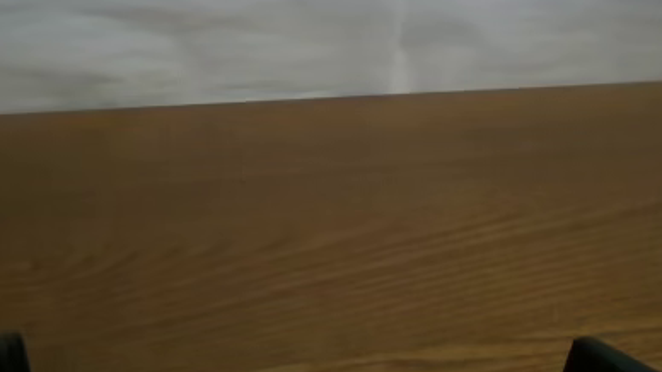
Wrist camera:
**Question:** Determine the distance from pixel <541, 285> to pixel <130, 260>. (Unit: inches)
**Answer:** About 11.4 inches apart.

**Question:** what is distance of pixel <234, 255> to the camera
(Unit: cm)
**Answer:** 40.2 centimetres.

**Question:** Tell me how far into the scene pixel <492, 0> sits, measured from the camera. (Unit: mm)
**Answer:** Depth: 647 millimetres.

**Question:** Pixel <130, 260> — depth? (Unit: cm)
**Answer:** Around 38.8 centimetres.

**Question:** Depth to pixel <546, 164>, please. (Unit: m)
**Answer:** Roughly 0.551 metres from the viewpoint.

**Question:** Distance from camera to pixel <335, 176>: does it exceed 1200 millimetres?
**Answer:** Nope.

